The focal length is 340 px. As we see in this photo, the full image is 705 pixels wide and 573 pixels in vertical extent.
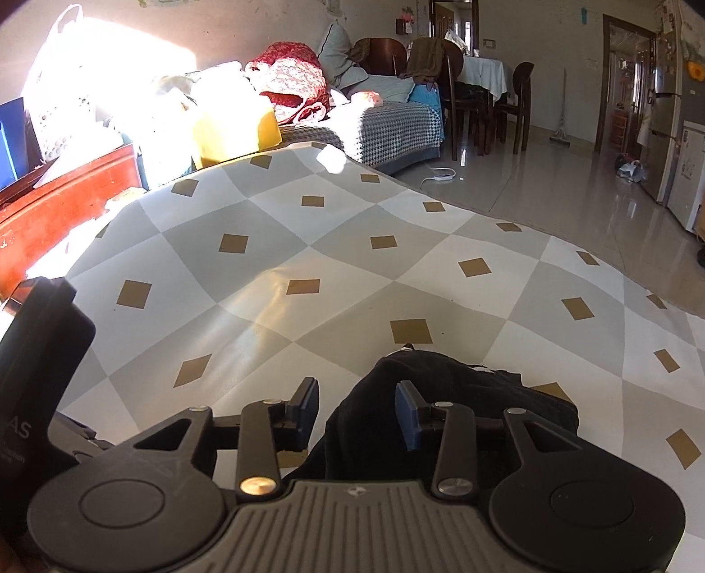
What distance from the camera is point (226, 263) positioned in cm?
50.6

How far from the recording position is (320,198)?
26.21 inches

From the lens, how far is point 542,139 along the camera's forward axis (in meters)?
3.307

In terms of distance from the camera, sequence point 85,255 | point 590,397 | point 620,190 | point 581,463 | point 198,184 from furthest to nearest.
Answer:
point 620,190, point 198,184, point 85,255, point 590,397, point 581,463

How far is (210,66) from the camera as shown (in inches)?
47.29

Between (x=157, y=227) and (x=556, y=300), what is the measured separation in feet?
2.075

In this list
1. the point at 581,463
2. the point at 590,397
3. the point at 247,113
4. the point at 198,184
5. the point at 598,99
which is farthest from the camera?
the point at 598,99

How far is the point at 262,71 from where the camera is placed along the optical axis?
4.117 ft

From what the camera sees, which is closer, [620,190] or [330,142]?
[330,142]

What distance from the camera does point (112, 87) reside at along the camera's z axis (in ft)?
2.864

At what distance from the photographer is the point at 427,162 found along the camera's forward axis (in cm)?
192.0

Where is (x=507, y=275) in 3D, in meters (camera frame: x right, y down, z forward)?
(0.232, -0.019, 0.466)

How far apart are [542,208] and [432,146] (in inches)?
30.18

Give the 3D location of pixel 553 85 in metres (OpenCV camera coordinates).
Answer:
(2.572, -2.663, 3.201)

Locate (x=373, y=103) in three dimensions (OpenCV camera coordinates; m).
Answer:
(0.104, -0.913, 1.498)

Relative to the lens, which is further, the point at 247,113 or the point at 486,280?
the point at 247,113

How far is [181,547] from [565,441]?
0.282ft

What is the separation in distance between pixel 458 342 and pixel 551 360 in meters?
0.114

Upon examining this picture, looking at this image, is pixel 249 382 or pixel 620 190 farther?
pixel 620 190

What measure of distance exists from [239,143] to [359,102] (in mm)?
1017

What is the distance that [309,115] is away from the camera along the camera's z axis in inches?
44.04

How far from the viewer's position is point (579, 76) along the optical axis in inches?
115.37

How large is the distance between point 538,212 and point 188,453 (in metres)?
1.695
